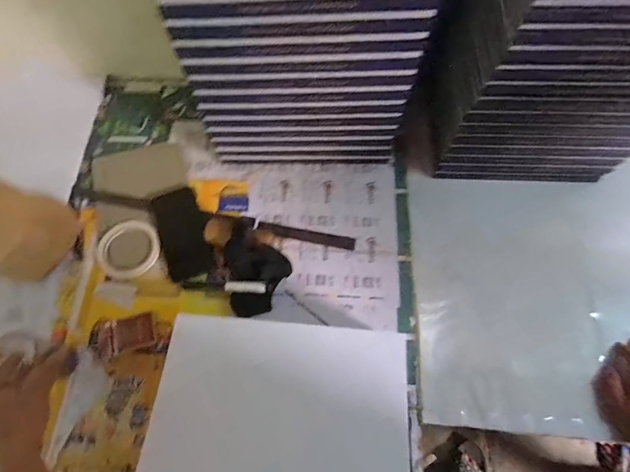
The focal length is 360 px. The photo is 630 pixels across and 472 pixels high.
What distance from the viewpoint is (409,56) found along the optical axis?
1.465 ft

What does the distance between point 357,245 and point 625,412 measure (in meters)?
0.448

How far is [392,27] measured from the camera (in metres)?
0.411

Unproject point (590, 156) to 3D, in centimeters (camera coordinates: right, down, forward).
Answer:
(44.9, -13.0, 60.4)

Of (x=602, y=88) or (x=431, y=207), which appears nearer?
(x=602, y=88)

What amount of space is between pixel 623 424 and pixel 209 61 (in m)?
0.755

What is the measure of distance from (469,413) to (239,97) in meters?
0.570

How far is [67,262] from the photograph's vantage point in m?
0.595

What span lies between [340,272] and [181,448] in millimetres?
316

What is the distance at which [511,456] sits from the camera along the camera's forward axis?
118.8 cm

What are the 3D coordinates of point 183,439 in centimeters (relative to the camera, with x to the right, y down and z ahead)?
(-15.3, 23.8, 42.1)

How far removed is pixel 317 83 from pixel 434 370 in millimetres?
457

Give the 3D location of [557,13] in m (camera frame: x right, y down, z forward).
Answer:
(0.259, -0.239, 0.396)

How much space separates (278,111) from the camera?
0.544 metres

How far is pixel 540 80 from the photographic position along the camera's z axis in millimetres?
480

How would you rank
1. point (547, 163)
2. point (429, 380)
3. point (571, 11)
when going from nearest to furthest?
point (571, 11) < point (429, 380) < point (547, 163)

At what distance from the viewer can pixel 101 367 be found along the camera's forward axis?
530mm

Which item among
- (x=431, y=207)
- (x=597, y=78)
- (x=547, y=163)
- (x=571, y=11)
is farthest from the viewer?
(x=431, y=207)

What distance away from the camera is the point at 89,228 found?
611 mm

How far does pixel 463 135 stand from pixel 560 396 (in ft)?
1.437

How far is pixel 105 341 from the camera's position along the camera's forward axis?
53.0 cm

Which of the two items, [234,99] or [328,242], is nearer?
[234,99]

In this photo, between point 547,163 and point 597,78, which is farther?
point 547,163
